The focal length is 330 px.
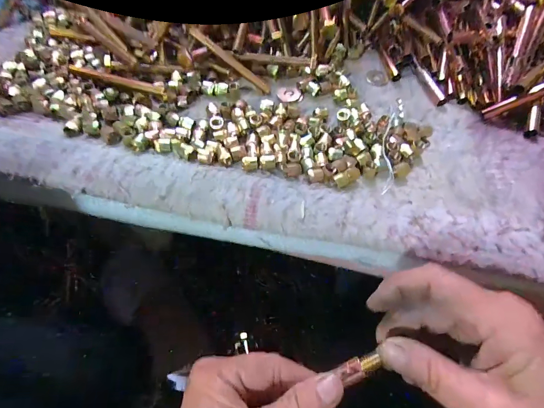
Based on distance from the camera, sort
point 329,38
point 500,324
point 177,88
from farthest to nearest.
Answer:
point 329,38 > point 177,88 > point 500,324

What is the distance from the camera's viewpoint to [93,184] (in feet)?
0.85

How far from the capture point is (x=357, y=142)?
29.8 centimetres

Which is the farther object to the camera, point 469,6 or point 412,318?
point 469,6

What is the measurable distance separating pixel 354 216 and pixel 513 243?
0.402ft

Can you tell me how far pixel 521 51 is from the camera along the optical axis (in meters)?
0.32

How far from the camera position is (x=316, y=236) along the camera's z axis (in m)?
0.25

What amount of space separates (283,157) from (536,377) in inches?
8.33

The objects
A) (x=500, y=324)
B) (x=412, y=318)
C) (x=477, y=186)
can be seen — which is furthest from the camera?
(x=477, y=186)

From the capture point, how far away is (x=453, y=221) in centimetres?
25.6

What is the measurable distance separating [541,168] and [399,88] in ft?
0.50

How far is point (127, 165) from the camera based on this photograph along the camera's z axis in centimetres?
26.9

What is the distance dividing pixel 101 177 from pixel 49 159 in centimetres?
4.7

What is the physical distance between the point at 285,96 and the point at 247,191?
129 millimetres

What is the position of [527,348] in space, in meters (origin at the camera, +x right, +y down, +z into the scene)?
(0.116, 0.066, 0.148)

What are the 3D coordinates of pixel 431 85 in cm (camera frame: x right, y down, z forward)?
(17.2, -12.8, 35.1)

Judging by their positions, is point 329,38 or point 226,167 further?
point 329,38

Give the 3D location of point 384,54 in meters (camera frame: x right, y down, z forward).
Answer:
(0.130, -0.173, 0.377)

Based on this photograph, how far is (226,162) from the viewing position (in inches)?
11.04

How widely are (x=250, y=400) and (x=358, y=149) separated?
8.41 inches

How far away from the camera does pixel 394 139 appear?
30.0cm

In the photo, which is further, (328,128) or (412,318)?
(328,128)

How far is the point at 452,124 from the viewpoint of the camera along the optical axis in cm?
33.1
